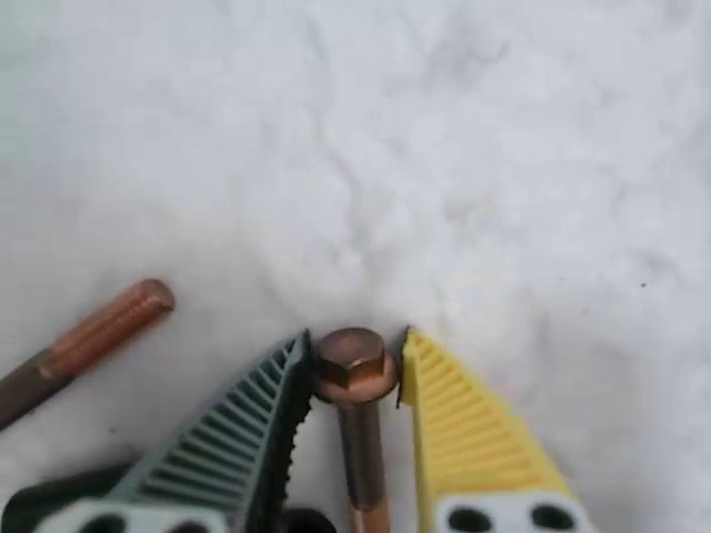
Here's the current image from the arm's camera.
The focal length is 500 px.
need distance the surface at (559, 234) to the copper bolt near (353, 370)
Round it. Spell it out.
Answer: Three inches.
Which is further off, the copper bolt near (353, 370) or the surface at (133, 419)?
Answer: The surface at (133, 419).
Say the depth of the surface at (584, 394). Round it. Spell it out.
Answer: Six inches.
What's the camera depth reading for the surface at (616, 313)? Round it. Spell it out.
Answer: Six inches.
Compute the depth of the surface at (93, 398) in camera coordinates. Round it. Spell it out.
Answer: Six inches.
